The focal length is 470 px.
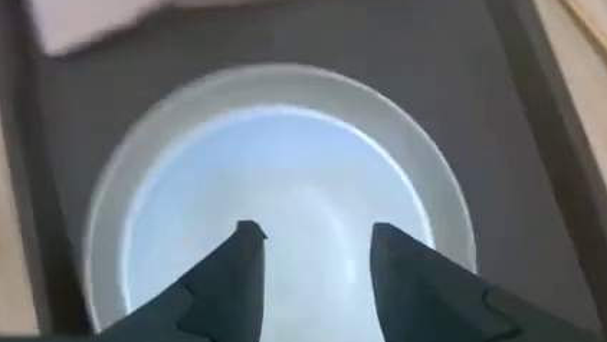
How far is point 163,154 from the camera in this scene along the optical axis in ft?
0.968

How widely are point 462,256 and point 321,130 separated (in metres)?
0.116

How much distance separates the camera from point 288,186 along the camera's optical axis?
0.963 feet

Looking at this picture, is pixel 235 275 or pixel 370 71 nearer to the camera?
pixel 235 275

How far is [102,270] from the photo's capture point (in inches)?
11.13

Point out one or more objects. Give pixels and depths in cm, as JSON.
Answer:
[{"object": "bowl", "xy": [289, 203], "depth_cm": 29.1}]

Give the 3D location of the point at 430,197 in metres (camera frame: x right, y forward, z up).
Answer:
(0.079, 0.294, -0.017)

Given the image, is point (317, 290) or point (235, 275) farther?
point (317, 290)

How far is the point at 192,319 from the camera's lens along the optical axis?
6.1cm

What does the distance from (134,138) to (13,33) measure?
0.127 m

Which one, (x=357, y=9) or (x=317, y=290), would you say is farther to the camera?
(x=357, y=9)

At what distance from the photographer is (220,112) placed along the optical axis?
30.1 centimetres

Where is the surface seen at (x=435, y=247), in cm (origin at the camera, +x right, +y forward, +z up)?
(7.9, 28.6, -4.7)

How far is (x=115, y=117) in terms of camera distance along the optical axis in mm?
308

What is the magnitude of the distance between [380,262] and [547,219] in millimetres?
245

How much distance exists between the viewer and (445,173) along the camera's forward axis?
299mm

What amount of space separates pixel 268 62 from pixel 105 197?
13.9 cm

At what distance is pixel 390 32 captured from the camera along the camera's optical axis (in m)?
0.321
